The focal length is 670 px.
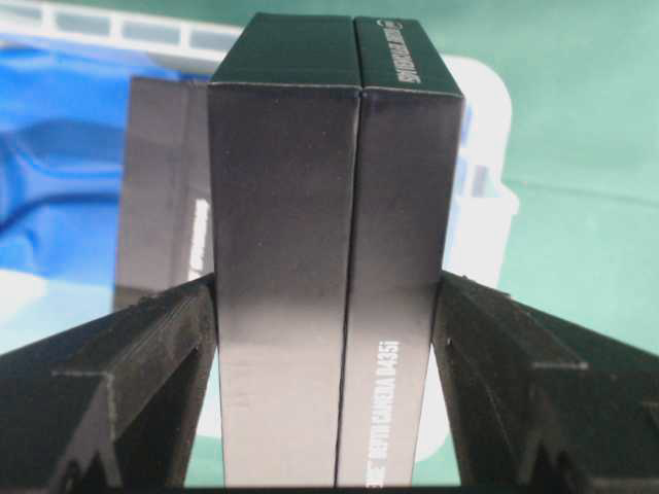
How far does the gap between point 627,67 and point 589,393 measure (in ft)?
1.316

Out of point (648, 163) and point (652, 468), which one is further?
point (648, 163)

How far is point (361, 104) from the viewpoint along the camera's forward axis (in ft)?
0.379

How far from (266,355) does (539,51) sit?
35.5 cm

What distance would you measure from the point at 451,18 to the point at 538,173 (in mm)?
116

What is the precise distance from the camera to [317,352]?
5.63 inches

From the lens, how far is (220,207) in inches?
4.92

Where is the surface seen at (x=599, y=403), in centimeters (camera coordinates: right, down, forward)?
(3.4, 1.8, 8.3)

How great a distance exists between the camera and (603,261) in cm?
46.1

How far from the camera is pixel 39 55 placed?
1.438 ft

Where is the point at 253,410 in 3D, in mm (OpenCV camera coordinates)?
(-16, 34, 150)

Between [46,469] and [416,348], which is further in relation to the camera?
[416,348]

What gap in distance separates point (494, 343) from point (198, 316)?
61 mm

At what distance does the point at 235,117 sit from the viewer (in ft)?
0.377

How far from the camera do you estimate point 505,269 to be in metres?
0.466

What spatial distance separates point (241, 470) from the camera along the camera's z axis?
159 mm

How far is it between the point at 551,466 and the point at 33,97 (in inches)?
17.52

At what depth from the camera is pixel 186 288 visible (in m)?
0.138

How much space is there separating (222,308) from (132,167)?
9.09 inches

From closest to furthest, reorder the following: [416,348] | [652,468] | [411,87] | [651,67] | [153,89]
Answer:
[652,468] < [411,87] < [416,348] < [153,89] < [651,67]

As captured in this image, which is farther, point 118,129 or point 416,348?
point 118,129

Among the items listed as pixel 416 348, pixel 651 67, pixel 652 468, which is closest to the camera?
pixel 652 468

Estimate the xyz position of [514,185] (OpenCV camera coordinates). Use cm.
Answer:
(12.7, -4.8, 45.0)
